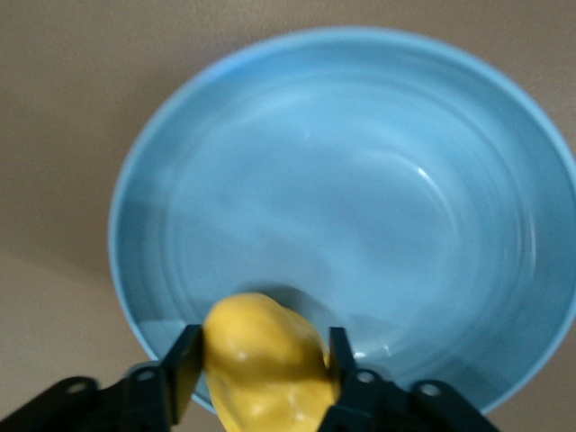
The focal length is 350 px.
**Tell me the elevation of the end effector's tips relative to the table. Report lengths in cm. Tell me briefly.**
I'd estimate 2.5 centimeters.

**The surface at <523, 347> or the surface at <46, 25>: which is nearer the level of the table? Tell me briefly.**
It's the surface at <46, 25>.

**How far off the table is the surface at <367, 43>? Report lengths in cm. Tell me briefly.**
It's 1.6 centimeters up.

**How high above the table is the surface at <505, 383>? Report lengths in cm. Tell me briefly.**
It's 2.6 centimeters up.

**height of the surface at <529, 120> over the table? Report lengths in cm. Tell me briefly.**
It's 1.9 centimeters up.

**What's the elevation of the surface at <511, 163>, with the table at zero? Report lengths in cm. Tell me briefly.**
It's 1.6 centimeters up.

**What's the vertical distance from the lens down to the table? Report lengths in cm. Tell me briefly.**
The camera is at 15.7 centimeters.

